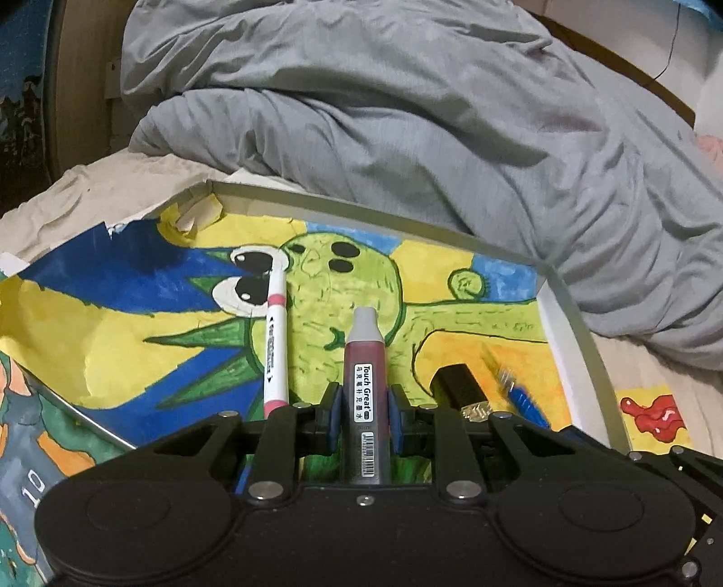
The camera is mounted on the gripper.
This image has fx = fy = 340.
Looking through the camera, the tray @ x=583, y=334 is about 0.219 meters away.
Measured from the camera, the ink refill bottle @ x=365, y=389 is 0.136 meters away.
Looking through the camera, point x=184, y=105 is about 0.392 meters away.
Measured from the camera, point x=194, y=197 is 0.271 meters away.
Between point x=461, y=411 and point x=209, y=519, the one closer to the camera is point x=209, y=519.
